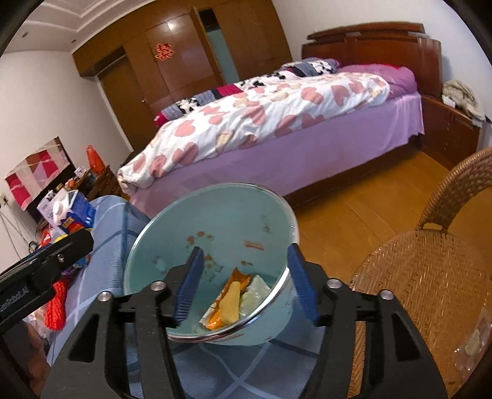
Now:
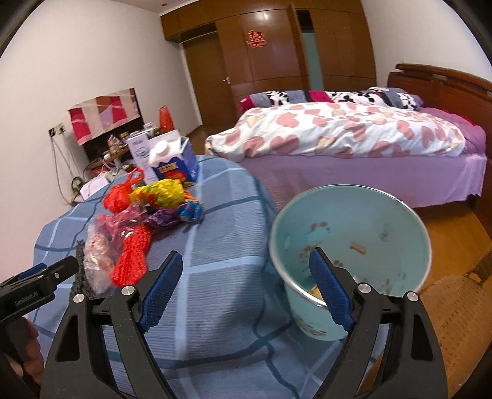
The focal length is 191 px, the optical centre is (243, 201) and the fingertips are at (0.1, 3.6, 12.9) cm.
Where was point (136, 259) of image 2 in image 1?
[54, 307]
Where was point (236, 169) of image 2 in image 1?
[114, 206]
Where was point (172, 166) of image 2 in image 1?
[70, 220]
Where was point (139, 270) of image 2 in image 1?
[56, 314]
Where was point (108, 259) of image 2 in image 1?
[41, 311]
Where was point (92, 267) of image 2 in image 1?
[32, 318]
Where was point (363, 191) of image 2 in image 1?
[226, 190]
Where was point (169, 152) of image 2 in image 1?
[63, 209]
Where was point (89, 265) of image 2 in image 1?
[31, 318]
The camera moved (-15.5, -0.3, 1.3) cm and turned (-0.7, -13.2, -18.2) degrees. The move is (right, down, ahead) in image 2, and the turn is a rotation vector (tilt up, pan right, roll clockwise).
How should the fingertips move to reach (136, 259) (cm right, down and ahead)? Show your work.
Same point in image 1: (54, 307)
Lens distortion: too large to triangulate
Depth by eye ~ 19.4 cm
Right of the camera ~ -12.7 cm
Down from the camera ~ 6.9 cm
Offset = (right, down, depth) - fingertips = (-12.7, 6.9, 19.4) - (0.1, 3.6, 12.9) = (-12.8, 3.3, 6.5) cm
Between the fingers? no
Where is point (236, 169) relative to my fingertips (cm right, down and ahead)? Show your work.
Same point in image 1: (114, 206)
Lens distortion: too large to triangulate
Depth by eye ~ 35.5 cm
Right of the camera = (x - centre x) * depth / focal length = (236 - 243) * 35.5 / 191 = -1.3 cm
Down from the camera = (y - centre y) * depth / focal length = (169 - 201) * 35.5 / 191 = -5.9 cm
Offset = (right, down, depth) - fingertips = (-1.3, -5.9, 35.5) - (0.1, 3.6, 12.9) = (-1.4, -9.5, 22.6) cm
Between the fingers? no
